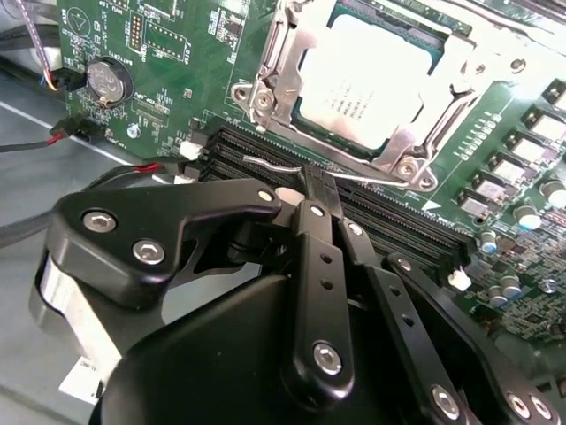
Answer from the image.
coin battery (x, y) - (108, 81)
excess range of the spot at pixel (103, 97) relative to the spot at pixel (414, 303) - 3in
